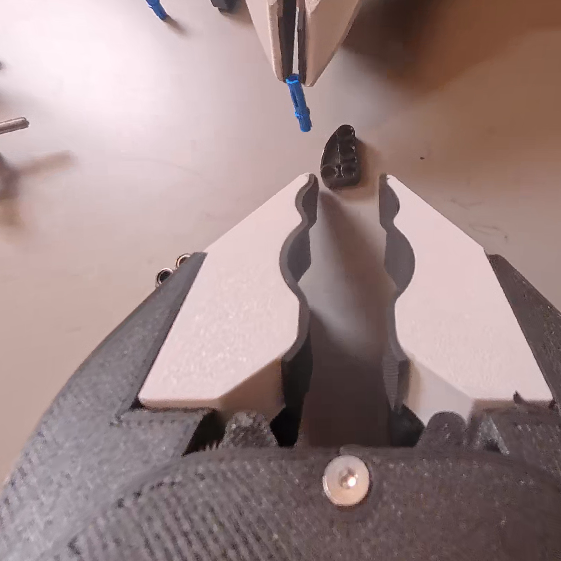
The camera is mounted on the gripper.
Between the spot at (137, 404) and the spot at (527, 153), the one closer to the camera is the spot at (137, 404).
Going straight from the spot at (337, 136) to the spot at (386, 178) covers 4.0 centimeters.
Seen from the camera, the spot at (386, 178) lies at a depth of 12.0 centimeters.
The z-distance from the camera to the spot at (307, 164) is 15.6 centimeters.
Comparing how far the spot at (529, 485) and the spot at (204, 125) are from the camera, the nearer is the spot at (529, 485).
Going straight from the spot at (204, 125) to the spot at (307, 164) covers 4.9 centimeters.
From the look of it, the spot at (337, 136) is 14.8 centimeters from the camera.
